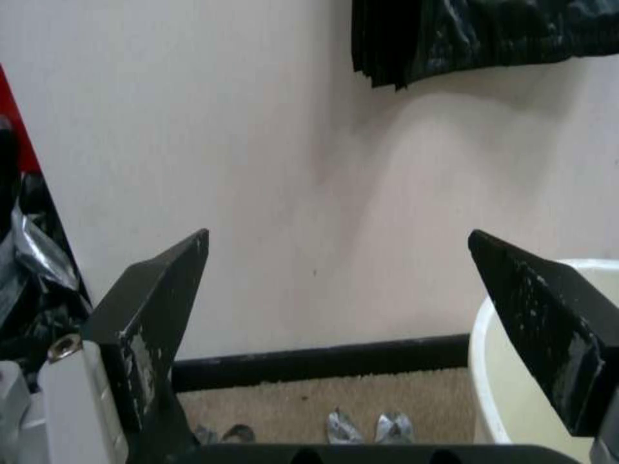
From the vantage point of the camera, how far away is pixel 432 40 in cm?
34.0

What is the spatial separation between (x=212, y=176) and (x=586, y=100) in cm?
49.4

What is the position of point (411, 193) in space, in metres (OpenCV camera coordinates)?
(0.142, -0.043, 0.446)

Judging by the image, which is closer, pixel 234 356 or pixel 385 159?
pixel 385 159

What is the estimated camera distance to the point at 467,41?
346 millimetres

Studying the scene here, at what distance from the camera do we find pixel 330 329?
53.4 cm

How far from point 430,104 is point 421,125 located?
2.2 cm

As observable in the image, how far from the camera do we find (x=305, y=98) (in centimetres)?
40.0

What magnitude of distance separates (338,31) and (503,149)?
251 mm

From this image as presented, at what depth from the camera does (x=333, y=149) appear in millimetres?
423

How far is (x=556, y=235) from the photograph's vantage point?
46.5 cm

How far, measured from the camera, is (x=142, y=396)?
7.8 cm

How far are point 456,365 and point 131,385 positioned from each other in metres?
0.58

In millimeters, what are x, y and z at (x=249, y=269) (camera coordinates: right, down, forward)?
(-94, 42, 491)

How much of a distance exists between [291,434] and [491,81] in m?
0.47

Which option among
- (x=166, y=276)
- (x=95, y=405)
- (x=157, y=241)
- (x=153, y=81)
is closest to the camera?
(x=95, y=405)

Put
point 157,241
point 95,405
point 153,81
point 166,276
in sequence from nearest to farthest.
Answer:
point 95,405
point 166,276
point 153,81
point 157,241

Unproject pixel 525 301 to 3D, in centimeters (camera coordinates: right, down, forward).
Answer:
(6.4, 1.5, 9.3)

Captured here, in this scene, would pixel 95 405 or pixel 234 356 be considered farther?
pixel 234 356

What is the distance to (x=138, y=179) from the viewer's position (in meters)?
0.44

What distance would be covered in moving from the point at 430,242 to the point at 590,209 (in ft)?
0.74

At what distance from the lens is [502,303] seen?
0.341 ft
